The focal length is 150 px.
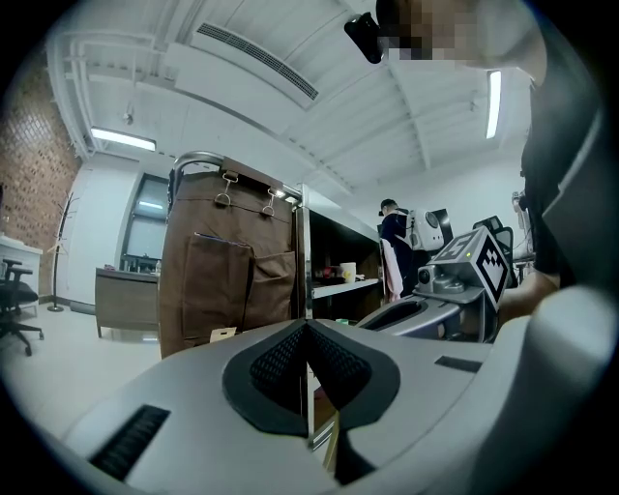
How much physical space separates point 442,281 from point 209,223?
37.1cm

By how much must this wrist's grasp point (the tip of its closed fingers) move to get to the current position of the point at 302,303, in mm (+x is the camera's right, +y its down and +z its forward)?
(-26, 87, 239)

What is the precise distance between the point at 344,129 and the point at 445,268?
2850 millimetres

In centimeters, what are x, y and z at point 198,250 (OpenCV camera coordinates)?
(-17.8, 0.7, 20.3)

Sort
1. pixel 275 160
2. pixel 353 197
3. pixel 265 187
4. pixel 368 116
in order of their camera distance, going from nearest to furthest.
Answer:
pixel 265 187 → pixel 368 116 → pixel 275 160 → pixel 353 197

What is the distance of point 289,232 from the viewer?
1.275ft

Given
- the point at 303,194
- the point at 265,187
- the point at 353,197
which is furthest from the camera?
the point at 353,197

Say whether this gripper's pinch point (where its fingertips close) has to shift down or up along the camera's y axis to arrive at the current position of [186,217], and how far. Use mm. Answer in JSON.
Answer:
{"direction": "up", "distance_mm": 110}

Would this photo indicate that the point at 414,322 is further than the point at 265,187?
No

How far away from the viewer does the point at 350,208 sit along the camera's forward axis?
3922 mm

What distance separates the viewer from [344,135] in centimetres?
220.8

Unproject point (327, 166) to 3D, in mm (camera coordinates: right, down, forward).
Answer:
(408, -1822, 3059)

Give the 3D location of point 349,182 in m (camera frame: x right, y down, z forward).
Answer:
(1.067, -1.719, 3.616)

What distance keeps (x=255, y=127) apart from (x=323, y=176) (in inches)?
75.01

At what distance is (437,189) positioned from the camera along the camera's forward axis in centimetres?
265.4

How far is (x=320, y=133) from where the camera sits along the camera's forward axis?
7.153 feet

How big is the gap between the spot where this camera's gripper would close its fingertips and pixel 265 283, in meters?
0.18

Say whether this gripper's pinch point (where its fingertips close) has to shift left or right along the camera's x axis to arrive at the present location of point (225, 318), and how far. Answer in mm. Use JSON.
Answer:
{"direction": "left", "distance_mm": 161}

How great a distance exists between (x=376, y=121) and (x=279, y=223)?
276.0 centimetres

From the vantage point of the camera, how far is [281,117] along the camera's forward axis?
5.477 ft

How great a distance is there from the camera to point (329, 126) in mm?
2014

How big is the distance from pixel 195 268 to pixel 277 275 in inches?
5.73

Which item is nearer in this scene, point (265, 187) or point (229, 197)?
point (229, 197)

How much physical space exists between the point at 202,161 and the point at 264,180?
0.460ft

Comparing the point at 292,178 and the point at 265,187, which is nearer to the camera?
the point at 265,187

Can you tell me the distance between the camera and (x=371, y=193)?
3.62 m

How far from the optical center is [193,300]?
200 mm
